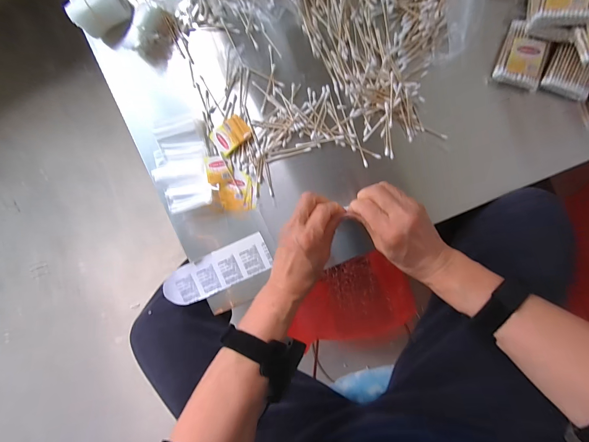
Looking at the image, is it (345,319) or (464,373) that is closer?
(464,373)

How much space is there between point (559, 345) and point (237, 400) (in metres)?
0.281

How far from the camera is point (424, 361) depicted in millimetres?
406

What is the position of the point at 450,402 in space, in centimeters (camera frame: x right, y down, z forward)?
(19.7, 22.9, 37.2)

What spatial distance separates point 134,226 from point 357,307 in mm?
780

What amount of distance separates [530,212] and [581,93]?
0.540ft

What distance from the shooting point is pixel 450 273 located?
0.310 meters

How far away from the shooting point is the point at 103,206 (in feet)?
3.248

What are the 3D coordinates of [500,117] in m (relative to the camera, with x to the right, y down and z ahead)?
(0.453, -0.229, 0.648)

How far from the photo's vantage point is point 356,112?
16.50 inches

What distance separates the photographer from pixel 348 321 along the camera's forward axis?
817 millimetres

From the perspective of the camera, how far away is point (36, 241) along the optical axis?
109.3 cm

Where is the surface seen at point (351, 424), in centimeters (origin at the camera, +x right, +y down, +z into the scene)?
(7.7, 27.4, 39.5)

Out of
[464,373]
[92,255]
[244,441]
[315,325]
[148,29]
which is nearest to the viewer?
[244,441]

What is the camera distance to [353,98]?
422mm

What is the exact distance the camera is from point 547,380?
0.255 m

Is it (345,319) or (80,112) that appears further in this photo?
(80,112)

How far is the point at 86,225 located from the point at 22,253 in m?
0.350

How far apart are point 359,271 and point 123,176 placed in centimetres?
81.7

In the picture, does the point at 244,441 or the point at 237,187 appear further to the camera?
the point at 237,187

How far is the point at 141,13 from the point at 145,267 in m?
0.818

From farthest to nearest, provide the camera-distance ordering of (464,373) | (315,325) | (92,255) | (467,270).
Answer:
1. (92,255)
2. (315,325)
3. (464,373)
4. (467,270)

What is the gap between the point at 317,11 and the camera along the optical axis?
41.7cm
